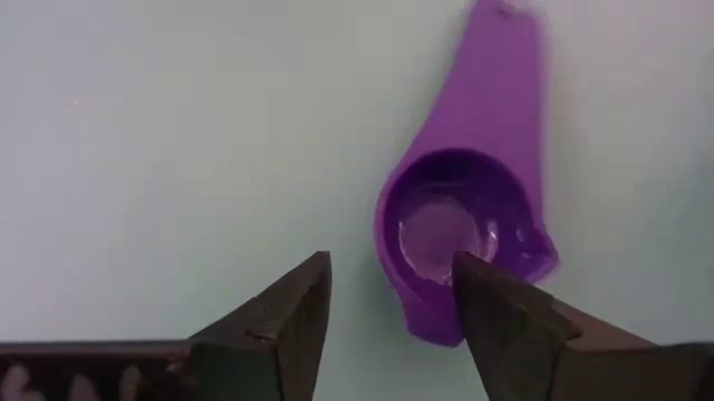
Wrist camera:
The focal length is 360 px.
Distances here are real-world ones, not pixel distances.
**Work out how far pixel [185, 130] is from pixel [436, 245].**
9.4 cm.

**Depth to pixel [185, 130], please.**
12.3 cm.

**distance camera pixel [198, 38]**
12.8 cm.

**Of pixel [524, 150] and pixel [288, 282], which sits deeper in the scene?**
Pixel [524, 150].

**Report the depth value at pixel [424, 321].**
10.7 cm.

**What's the distance from my viewpoint to pixel [427, 199]?**
12.5 cm.

**What's the range from the camera to pixel [436, 245]?**
12.4 cm.

**What distance separates pixel [424, 321] from pixel [427, 199]?**
4.1 cm.

